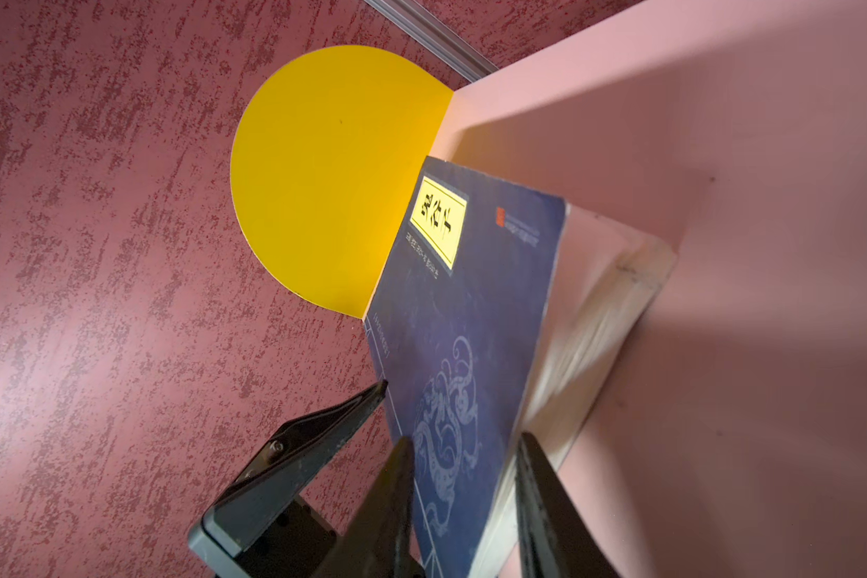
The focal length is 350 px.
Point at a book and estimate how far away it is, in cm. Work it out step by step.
Position in the image: (515, 289)
Edges: (415, 532), (556, 196)
Size in pixels = sqrt((556 - 415)^2 + (532 - 196)^2) = 364 px
Real size ≈ 11.6 cm
Depth = focal length * real size / size in pixels = 350 * 11.6 / 364 = 11.2 cm
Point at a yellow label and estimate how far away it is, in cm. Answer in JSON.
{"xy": [439, 209], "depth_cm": 18.6}
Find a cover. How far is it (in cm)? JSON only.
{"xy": [456, 311], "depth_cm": 13.5}
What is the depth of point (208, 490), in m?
0.56
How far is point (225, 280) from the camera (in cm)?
52.7
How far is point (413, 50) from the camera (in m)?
0.60
